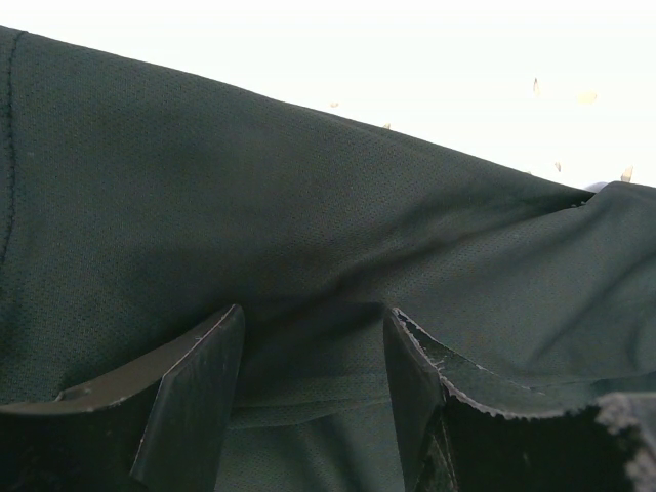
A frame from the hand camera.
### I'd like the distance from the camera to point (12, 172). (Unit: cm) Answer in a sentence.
The camera is separated from point (12, 172) by 11.6 centimetres.

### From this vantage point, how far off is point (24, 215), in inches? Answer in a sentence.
From where the picture was taken, point (24, 215) is about 4.7 inches away.

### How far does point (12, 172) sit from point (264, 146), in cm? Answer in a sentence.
Taking depth into account, point (264, 146) and point (12, 172) are 7.6 centimetres apart.

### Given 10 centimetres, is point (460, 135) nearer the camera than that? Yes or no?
no

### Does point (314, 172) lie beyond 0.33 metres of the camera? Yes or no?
no

